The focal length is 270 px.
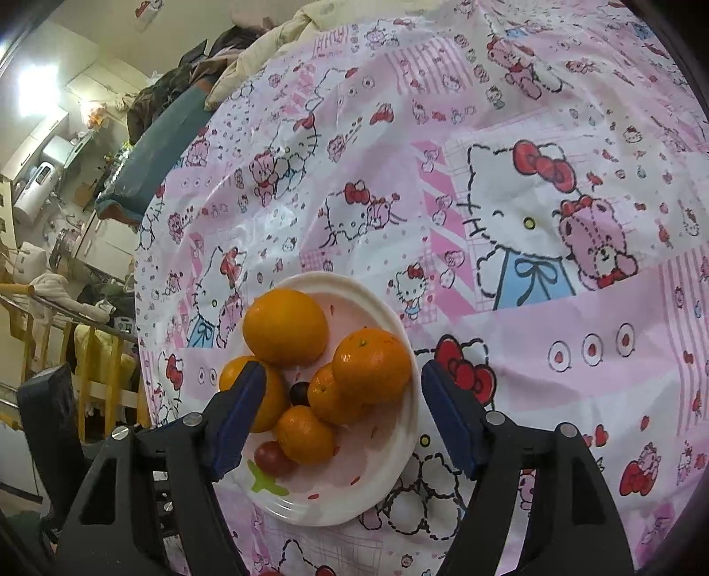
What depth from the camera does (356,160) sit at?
0.748 feet

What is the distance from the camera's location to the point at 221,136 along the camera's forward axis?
40.6 centimetres

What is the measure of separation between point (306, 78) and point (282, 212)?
0.906 feet

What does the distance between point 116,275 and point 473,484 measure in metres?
2.583

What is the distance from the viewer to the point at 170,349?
0.310 metres

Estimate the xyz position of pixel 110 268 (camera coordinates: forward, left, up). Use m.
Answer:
(1.680, 1.974, 0.224)

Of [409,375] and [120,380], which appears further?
[120,380]

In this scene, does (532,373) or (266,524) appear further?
(266,524)

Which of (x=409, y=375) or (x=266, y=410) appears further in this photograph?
(x=266, y=410)

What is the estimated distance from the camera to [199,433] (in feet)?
0.226

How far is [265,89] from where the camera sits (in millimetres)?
418

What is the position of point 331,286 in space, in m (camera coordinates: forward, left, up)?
(0.204, 0.009, 0.006)

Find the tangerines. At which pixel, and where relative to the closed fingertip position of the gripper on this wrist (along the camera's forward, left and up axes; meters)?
[306, 436], offset (0.032, 0.026, -0.056)

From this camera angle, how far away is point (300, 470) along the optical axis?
7.25 inches

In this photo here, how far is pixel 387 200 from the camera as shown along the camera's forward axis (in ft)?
0.721

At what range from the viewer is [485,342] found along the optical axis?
140 mm

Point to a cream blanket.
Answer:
(283, 35)

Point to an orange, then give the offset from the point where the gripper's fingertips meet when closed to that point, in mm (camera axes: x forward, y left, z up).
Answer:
[372,365], offset (5, -13, 1)

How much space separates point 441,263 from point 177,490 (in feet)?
0.595

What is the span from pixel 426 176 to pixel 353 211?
2.81 inches
